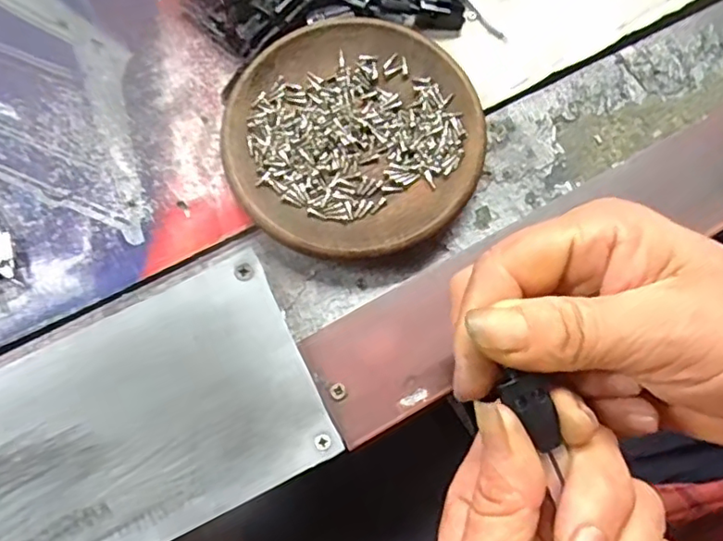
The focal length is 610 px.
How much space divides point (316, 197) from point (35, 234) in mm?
129

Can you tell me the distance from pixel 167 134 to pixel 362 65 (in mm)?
98

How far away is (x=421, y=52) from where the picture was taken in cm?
28.5

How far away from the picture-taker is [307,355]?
0.262m

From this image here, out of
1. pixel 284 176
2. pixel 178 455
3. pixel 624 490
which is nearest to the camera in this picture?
pixel 624 490

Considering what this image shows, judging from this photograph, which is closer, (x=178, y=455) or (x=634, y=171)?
(x=178, y=455)

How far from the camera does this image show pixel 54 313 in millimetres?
267

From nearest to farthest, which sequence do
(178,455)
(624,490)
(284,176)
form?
(624,490)
(178,455)
(284,176)

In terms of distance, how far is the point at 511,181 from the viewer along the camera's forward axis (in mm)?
286

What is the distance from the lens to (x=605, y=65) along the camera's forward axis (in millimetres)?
300

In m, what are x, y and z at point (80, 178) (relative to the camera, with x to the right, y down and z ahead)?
(-0.130, -0.042, 0.282)

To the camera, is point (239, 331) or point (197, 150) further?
point (197, 150)

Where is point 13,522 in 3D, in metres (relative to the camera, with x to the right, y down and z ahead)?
(-0.136, 0.098, 0.238)

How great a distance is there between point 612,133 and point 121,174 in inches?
9.13

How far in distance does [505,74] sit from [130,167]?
0.604 feet

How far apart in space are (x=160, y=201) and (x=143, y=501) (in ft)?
0.423

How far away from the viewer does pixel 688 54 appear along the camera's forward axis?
0.302 metres

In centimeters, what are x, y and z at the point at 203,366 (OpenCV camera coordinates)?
(-6.6, 4.0, 25.4)

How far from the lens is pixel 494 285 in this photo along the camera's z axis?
0.194 meters

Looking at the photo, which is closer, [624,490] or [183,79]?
[624,490]

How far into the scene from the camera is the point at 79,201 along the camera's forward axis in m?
0.280

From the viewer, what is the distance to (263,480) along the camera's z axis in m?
0.245

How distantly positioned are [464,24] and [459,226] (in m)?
0.106
